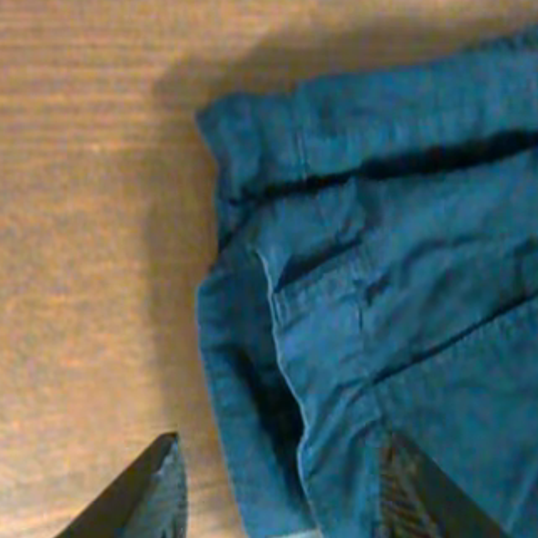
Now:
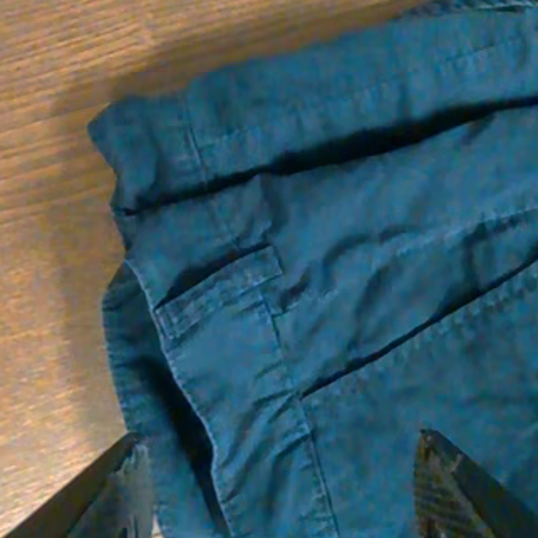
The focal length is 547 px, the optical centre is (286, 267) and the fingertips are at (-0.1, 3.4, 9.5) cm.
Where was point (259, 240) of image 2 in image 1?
[353, 237]
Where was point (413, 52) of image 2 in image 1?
[492, 82]
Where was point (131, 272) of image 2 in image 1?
[251, 260]
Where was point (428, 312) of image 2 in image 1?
[483, 312]
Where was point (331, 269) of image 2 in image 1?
[409, 268]
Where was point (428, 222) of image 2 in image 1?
[494, 232]
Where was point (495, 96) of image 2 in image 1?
out of view
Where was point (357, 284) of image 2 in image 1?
[427, 283]
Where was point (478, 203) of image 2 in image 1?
[532, 220]
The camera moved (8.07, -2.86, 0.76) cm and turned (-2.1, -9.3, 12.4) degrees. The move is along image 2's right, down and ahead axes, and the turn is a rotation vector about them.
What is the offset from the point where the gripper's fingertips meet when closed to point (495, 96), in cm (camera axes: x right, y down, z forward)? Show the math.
Same point in image 1: out of view, so can't triangulate
Estimated depth ≈ 22.6 cm
Right of the camera = (x - centre x) × depth / focal length = (495 - 286) × 22.6 / 547 = 8.6 cm
Down from the camera = (y - centre y) × depth / focal length = (96 - 267) × 22.6 / 547 = -7.1 cm
Offset = (right, down, depth) - fingertips = (8.6, -7.1, 22.6) - (-0.1, 3.4, 9.5) = (8.7, -10.5, 13.1) cm
Between the fingers? no
